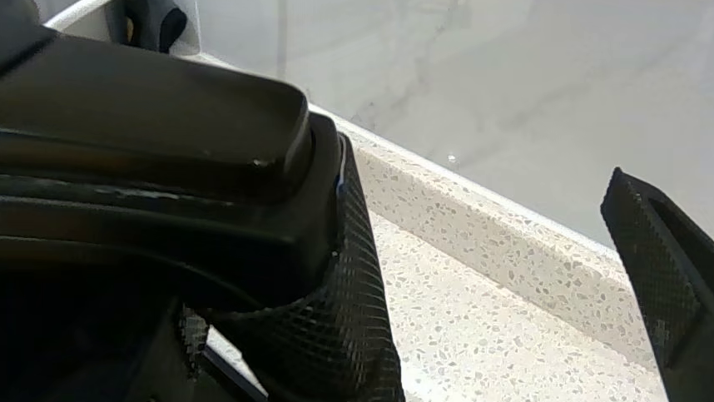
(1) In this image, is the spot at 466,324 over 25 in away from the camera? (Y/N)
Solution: N.
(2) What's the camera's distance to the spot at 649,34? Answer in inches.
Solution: 9
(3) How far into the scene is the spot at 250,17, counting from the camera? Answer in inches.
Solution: 15
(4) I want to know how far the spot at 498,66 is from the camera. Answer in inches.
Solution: 11
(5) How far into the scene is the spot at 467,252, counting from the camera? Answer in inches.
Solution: 11
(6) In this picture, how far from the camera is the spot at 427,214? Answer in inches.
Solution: 12
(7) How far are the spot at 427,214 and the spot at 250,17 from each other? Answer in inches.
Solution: 8
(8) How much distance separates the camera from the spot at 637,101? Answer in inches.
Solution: 9
